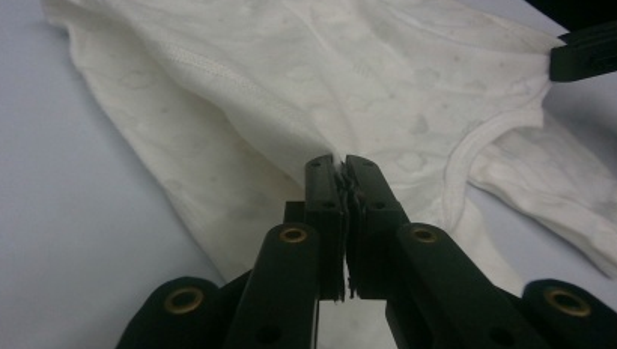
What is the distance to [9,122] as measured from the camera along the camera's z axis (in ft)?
0.44

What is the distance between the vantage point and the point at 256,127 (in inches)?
4.66

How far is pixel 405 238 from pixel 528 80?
0.632 feet

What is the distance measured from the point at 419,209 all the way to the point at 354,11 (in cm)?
14.4

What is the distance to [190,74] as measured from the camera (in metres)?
0.12

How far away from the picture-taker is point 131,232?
124 millimetres

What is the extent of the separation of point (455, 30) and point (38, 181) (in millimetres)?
239

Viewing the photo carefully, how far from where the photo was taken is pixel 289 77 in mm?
169

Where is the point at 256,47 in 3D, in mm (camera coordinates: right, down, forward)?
(-28, -70, 179)

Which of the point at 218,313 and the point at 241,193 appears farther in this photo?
the point at 241,193

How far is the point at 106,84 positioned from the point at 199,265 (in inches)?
3.77

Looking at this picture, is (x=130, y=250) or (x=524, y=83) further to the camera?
(x=524, y=83)

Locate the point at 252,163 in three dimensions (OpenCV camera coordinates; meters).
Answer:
(-0.025, -0.005, 0.143)

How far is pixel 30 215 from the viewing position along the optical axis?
118mm

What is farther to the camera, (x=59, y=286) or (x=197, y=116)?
(x=197, y=116)

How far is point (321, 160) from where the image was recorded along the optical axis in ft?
0.36

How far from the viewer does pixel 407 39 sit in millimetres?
211
